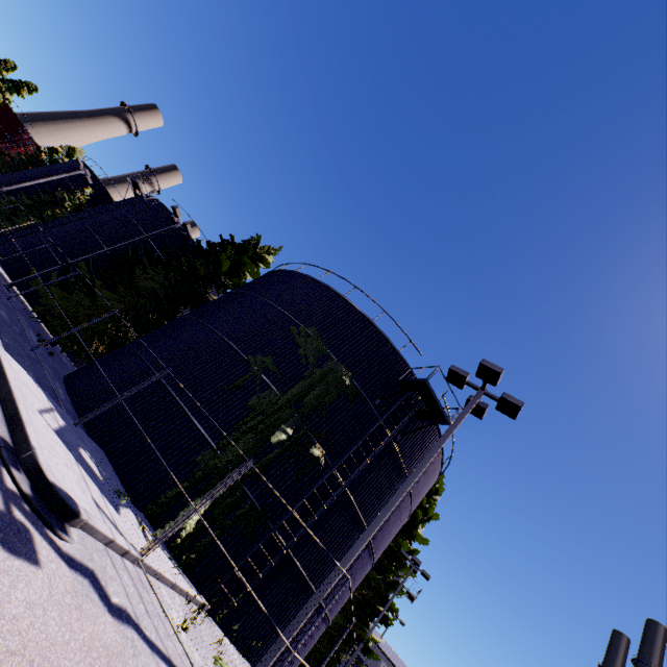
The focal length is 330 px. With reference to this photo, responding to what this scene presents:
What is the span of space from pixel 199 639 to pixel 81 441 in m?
5.98

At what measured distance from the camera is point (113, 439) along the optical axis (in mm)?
11781

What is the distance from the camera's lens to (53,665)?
132 inches

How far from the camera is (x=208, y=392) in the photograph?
1330 centimetres

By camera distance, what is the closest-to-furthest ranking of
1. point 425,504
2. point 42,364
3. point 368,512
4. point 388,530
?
1. point 42,364
2. point 368,512
3. point 388,530
4. point 425,504

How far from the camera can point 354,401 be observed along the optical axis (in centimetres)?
1489

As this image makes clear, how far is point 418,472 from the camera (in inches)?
354

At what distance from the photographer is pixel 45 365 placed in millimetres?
13164

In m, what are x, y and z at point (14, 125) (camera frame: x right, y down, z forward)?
(-55.25, -35.96, 57.69)

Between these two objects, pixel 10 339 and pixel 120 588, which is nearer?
pixel 120 588

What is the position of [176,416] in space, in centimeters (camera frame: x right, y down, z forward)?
(-590, 312, 1254)

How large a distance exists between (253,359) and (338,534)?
8.03 m

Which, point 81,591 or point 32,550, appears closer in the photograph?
point 32,550

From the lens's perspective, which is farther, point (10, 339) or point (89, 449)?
point (10, 339)

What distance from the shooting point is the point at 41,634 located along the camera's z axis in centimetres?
347

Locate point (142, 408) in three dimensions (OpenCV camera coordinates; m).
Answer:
(-7.25, 2.83, 12.65)

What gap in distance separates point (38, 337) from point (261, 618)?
16210mm

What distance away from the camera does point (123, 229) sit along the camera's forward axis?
88.7 ft

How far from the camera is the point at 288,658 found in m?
6.21

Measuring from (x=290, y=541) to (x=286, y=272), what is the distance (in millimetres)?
13839

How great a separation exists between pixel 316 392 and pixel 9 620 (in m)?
11.3

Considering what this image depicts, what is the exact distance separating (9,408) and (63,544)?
118 inches

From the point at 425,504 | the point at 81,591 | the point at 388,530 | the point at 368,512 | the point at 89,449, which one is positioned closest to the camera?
the point at 81,591
